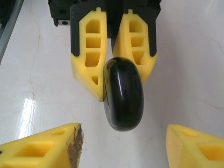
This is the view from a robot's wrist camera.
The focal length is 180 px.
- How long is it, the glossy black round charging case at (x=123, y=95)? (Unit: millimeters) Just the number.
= 46
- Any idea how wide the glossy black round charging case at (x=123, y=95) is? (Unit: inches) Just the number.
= 1.0
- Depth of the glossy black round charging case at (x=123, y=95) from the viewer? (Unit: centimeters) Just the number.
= 10.7
